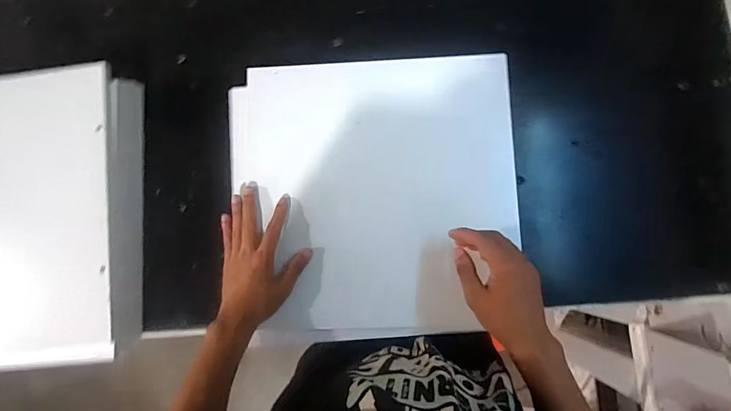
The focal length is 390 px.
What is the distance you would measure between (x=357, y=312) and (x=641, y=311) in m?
0.600

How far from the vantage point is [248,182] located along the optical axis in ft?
1.856

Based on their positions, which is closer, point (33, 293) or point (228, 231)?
point (228, 231)

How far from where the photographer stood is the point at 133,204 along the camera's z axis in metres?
0.568

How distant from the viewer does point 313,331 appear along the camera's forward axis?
0.534 m

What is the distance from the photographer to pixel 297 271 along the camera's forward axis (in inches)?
20.86

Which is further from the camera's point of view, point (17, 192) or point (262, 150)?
point (17, 192)

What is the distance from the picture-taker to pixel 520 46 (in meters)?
0.645

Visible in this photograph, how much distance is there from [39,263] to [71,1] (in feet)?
1.799

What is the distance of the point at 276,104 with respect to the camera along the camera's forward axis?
57.9 cm

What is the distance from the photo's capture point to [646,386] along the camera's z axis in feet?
2.595

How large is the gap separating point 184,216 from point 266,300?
19.9 centimetres

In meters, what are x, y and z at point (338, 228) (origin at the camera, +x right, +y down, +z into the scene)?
(-0.038, 0.033, 0.554)

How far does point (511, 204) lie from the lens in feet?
1.761

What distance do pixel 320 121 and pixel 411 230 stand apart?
20.6cm

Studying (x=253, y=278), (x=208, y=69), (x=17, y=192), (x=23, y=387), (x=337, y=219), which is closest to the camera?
(x=253, y=278)

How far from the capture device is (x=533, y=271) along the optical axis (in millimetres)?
448

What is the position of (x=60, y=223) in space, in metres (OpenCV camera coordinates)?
(-0.679, 0.040, 0.876)

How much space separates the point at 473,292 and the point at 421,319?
4.48 inches

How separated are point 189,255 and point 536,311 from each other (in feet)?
1.578

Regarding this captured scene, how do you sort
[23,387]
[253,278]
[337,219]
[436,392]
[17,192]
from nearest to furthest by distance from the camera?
[436,392], [253,278], [337,219], [17,192], [23,387]

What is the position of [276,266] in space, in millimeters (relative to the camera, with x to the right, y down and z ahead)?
(-119, 81, 525)

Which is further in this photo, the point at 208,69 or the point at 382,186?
the point at 208,69
